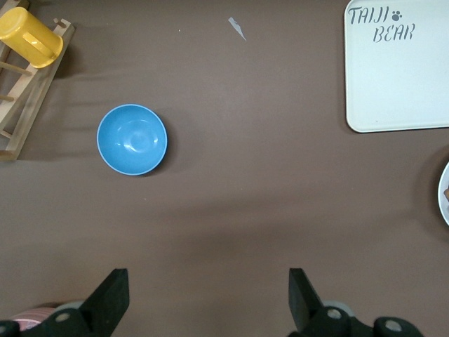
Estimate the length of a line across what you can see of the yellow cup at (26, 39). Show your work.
True size ≈ 6.5 cm
Opposite edges: (17, 52), (40, 22)
Size in the image = √((40 - 17)² + (52 - 22)²) = 38 px
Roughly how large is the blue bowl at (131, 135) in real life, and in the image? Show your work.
True size ≈ 13.5 cm
Opposite edges: (132, 104), (132, 175)
Size in the image = 175 - 104 = 71 px
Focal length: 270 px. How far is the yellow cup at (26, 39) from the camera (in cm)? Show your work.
Depth = focal length × true size / size in the image = 270 × 6.5 / 38 = 46.2 cm
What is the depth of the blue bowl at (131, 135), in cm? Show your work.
Depth = focal length × true size / size in the image = 270 × 13.5 / 71 = 51.3 cm
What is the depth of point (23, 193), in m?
0.575
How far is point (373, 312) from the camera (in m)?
0.593
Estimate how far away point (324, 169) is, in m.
0.565
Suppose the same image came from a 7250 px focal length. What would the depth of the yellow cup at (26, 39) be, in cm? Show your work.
Depth = focal length × true size / size in the image = 7250 × 6.5 / 38 = 1240.1 cm
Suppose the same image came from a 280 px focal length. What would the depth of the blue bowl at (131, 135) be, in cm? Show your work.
Depth = focal length × true size / size in the image = 280 × 13.5 / 71 = 53.2 cm
